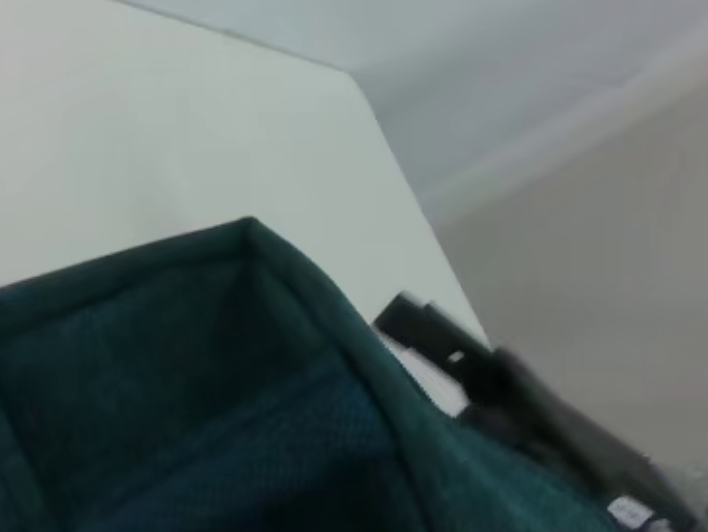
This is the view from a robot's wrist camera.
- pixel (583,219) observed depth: 1606 mm
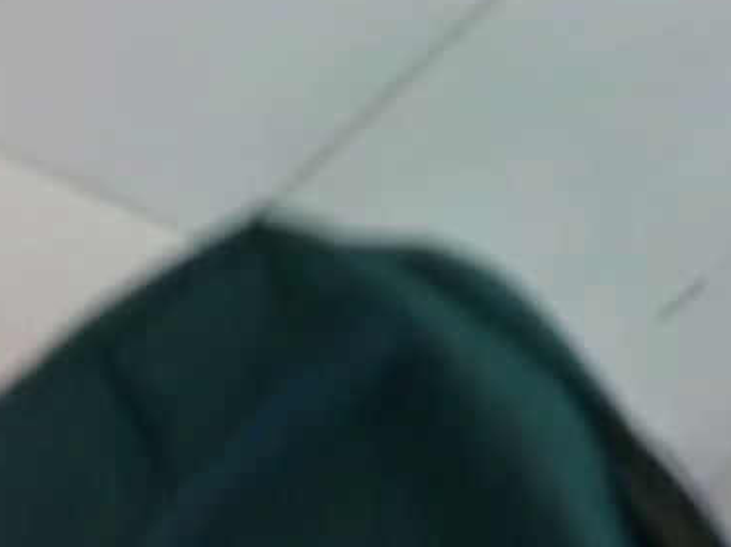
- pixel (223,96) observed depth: 568 mm
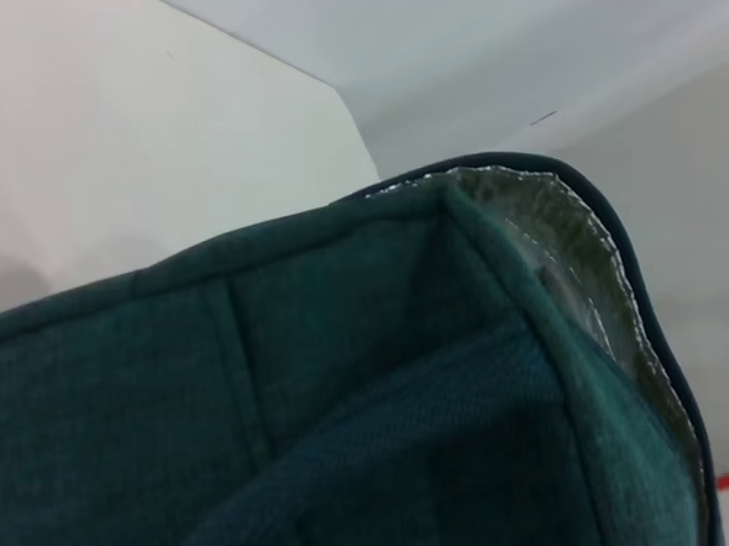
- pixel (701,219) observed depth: 1432 mm
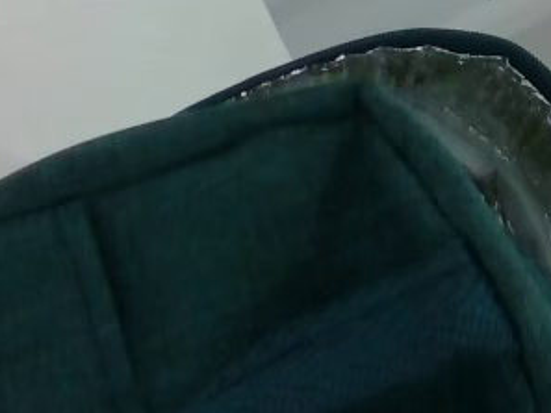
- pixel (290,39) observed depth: 1072 mm
